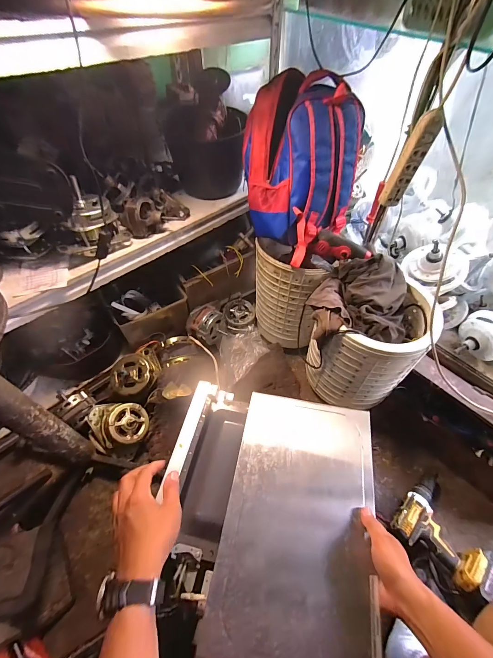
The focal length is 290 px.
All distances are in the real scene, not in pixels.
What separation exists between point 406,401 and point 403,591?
527 mm

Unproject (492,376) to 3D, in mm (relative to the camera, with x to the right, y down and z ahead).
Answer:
(716, 136, 798)

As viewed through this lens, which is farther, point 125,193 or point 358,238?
point 358,238

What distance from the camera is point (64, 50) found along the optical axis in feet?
1.509

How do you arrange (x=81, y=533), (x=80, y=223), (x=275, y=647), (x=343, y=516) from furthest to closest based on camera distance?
(x=81, y=533) → (x=80, y=223) → (x=343, y=516) → (x=275, y=647)

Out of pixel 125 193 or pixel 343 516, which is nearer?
pixel 343 516

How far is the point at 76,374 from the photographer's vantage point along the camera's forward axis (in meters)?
0.889

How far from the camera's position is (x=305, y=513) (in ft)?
1.668

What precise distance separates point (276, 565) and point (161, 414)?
51.7 centimetres

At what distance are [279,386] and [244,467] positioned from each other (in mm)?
420

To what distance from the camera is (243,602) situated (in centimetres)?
44.7

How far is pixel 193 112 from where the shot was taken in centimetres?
82.5

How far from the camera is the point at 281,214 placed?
0.715 meters

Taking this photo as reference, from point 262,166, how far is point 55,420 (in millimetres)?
729

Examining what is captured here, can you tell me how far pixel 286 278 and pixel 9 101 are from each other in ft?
2.352

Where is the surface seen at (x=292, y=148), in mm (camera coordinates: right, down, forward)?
(110, -411, 670)

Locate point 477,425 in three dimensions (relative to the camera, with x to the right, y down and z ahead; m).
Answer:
(0.612, 0.253, 0.726)

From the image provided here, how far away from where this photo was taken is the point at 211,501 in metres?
0.558

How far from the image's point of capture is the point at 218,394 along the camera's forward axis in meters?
0.708

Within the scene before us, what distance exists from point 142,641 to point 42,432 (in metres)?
0.434

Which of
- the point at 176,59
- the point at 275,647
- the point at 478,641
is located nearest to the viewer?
the point at 478,641

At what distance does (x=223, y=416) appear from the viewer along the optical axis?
26.42 inches
